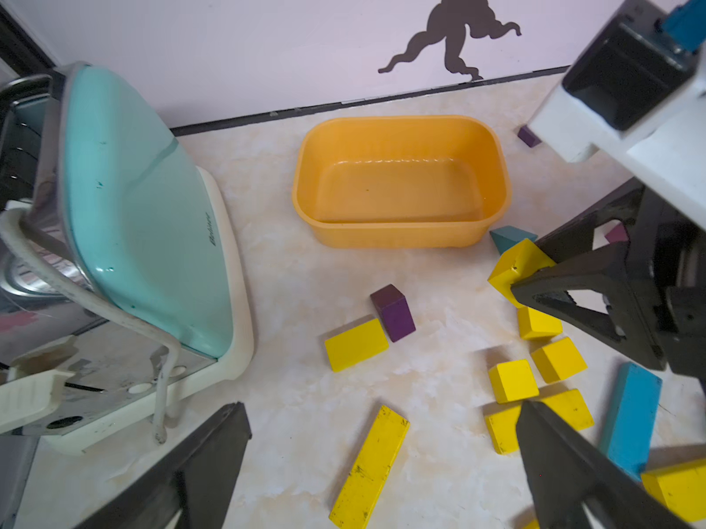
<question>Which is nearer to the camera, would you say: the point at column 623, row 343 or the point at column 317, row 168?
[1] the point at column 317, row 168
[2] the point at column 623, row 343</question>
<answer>[2]</answer>
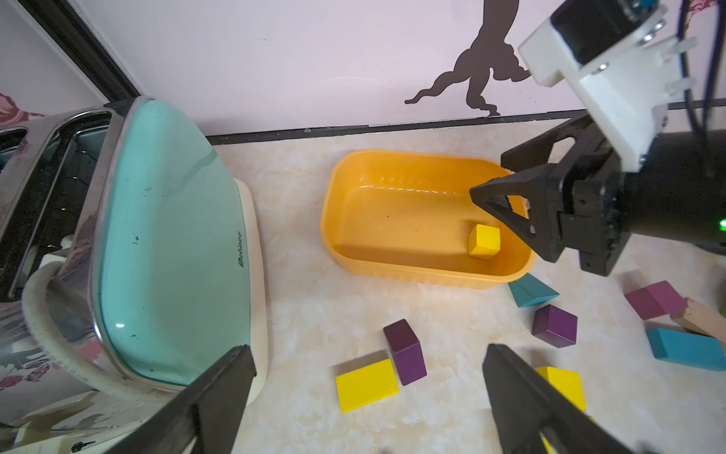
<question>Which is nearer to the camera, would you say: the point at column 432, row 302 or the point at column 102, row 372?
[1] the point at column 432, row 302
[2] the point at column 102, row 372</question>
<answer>[2]</answer>
